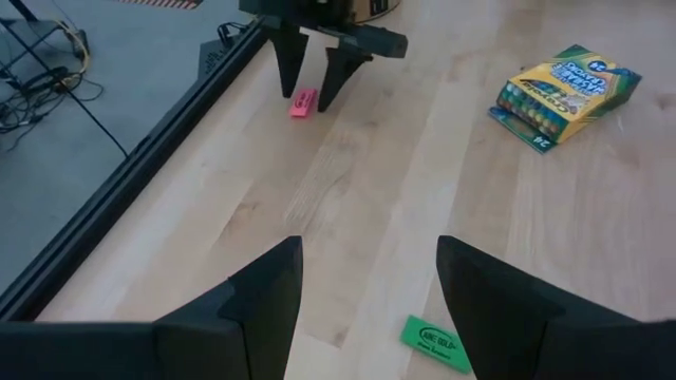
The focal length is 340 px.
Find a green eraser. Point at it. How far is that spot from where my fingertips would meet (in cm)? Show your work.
Where the fingertips would meet: at (372, 253), depth ≈ 11.0 cm
Green eraser: at (433, 341), depth ≈ 23.1 cm
Ahead = object depth - fingertip depth = 23.1 - 11.0 = 12.1 cm
Right of the fingertips ≈ 5.3 cm
Down from the fingertips ≈ 8.2 cm
Straight-line distance = sqrt(ahead^2 + right^2 + down^2) = sqrt(12.1^2 + 5.3^2 + 8.2^2) = 15.5 cm
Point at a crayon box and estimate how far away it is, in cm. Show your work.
Pixel: (562, 94)
Opposite edges: (509, 128), (612, 62)
Size in the image = sqrt((612 - 509)^2 + (128 - 62)^2) = 122 px
Actual size ≈ 11.8 cm
Depth = focal length * actual size / size in the image = 340 * 11.8 / 122 = 32.9 cm
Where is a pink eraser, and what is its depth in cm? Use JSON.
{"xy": [299, 111], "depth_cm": 38.2}
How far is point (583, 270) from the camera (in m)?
0.249
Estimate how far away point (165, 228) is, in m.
0.324
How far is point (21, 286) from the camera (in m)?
0.285
